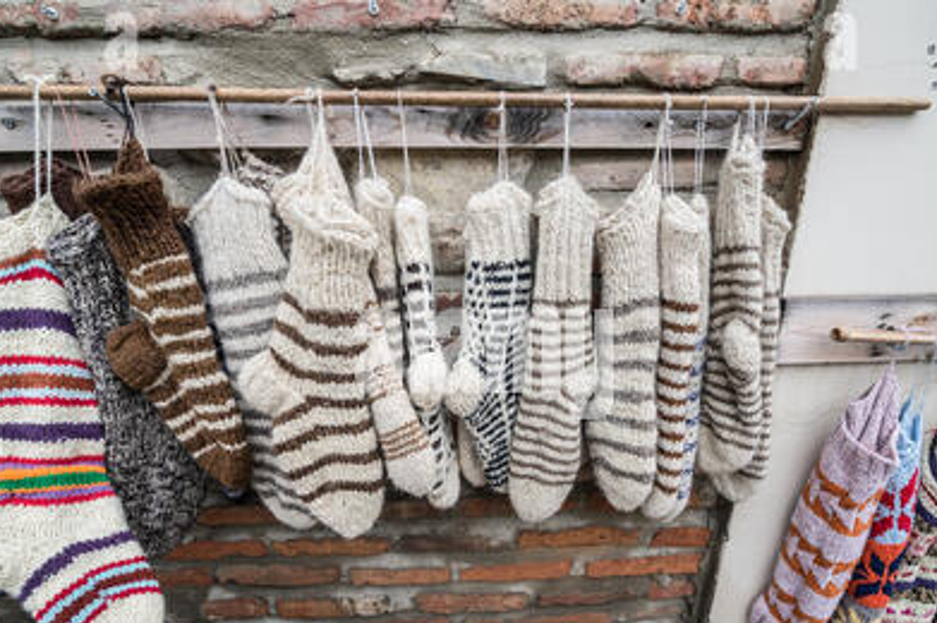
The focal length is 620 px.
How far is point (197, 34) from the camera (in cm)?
62.6
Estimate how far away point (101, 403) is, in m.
0.591
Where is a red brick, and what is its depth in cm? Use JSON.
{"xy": [276, 573], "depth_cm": 89.9}
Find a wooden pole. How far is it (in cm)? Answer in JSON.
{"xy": [492, 99], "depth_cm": 59.3}
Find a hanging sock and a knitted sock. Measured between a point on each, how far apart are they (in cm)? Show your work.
Hanging sock: pixel (166, 319), depth: about 58.1 cm
Knitted sock: pixel (245, 315), depth: about 61.5 cm
Gap across the image: about 6.2 cm
Depth gap = 61.5 - 58.1 = 3.4 cm
Distance = sqrt(gap across the image^2 + depth gap^2) = sqrt(6.2^2 + 3.4^2) = 7.1 cm
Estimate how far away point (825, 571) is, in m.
0.797
